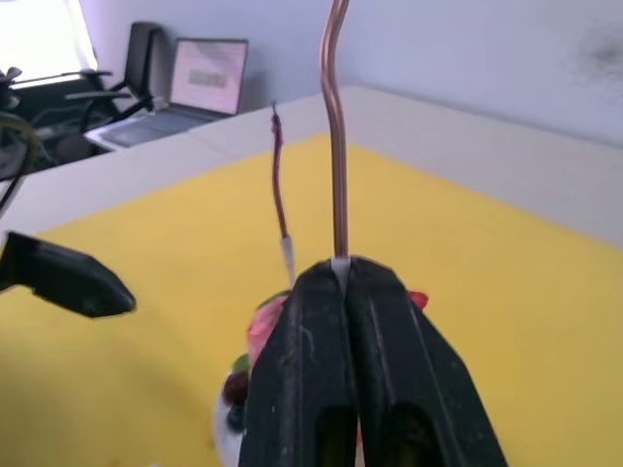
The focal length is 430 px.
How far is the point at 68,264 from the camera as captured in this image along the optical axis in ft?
0.706

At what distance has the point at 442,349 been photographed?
0.068m

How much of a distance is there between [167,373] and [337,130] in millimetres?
214

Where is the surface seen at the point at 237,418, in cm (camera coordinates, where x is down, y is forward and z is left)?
(9.5, 22.1, 3.8)

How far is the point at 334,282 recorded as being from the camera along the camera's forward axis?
0.276ft

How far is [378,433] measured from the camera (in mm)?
61

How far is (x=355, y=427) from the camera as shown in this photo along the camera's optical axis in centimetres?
6.2

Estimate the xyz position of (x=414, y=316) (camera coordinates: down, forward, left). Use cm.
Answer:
(1.4, 7.3, -1.7)

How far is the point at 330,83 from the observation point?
0.090 metres

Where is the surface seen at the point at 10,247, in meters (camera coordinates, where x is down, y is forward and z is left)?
(0.007, 0.213, 0.152)

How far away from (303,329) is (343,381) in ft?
0.037

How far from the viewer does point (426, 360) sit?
0.065 meters

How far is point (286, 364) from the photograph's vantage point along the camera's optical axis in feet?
0.212

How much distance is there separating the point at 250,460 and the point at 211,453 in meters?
0.191

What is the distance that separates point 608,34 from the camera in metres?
0.541
